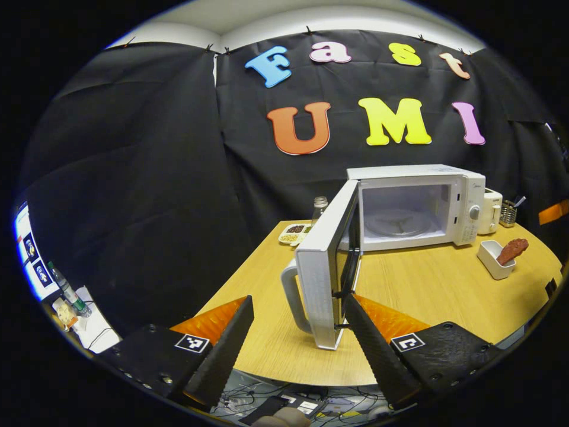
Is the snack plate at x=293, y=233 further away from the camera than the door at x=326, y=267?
yes
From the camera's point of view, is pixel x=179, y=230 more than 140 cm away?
no
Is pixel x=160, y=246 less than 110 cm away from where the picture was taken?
yes
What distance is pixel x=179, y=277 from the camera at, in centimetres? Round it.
69 cm
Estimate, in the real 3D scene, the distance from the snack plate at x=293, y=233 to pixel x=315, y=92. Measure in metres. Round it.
0.75 m
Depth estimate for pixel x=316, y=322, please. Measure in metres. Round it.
0.19 m
